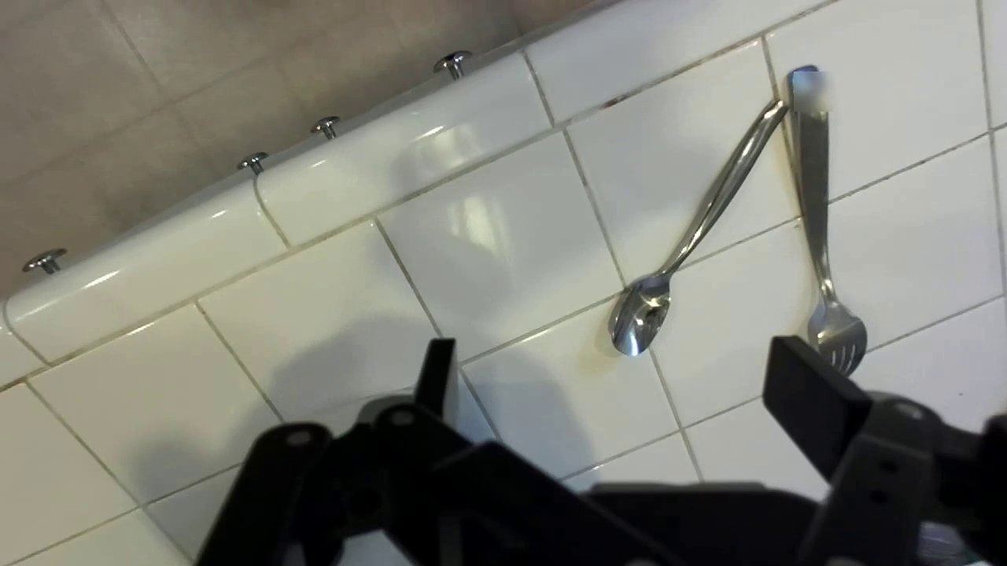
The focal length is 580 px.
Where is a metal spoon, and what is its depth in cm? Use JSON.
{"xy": [641, 309], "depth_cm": 34.4}
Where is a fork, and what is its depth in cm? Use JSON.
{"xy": [837, 331], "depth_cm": 35.9}
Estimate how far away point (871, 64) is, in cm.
30.9
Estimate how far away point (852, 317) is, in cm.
35.9
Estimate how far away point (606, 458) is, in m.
0.395
